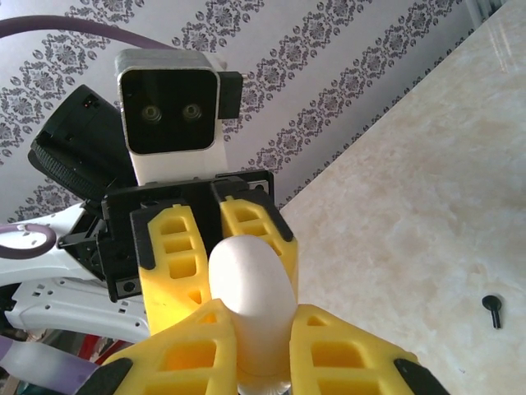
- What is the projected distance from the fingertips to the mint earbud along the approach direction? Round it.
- I can't see the mint earbud here.
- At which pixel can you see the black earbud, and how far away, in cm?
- x=493, y=309, 32 centimeters
